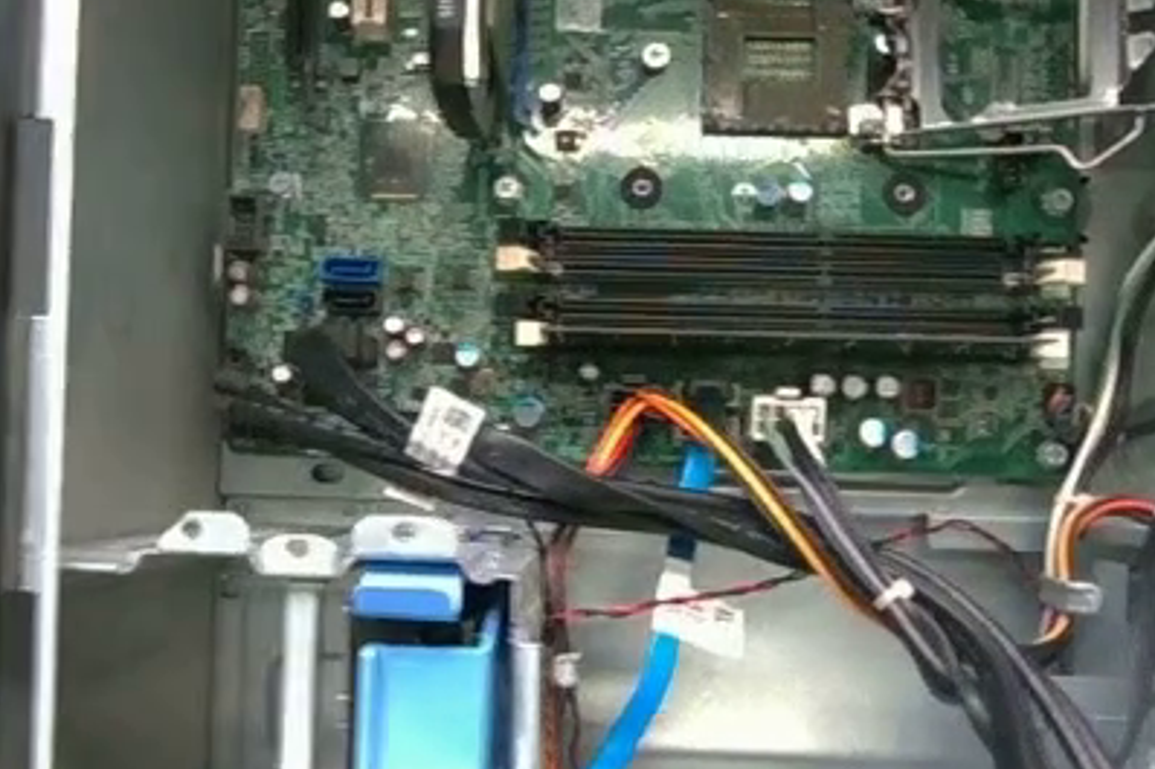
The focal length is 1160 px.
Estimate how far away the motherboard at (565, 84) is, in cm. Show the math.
True size: about 23.3 cm
Endpoints: (239, 65), (1073, 114)
Size in the image = sqrt((1073 - 239)^2 + (114 - 65)^2) = 835 px
Distance from the camera = focal length * true size / size in the image = 1160 * 23.3 / 835 = 32.4 cm
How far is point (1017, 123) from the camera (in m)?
0.313
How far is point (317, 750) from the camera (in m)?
0.200
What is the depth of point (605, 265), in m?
0.322
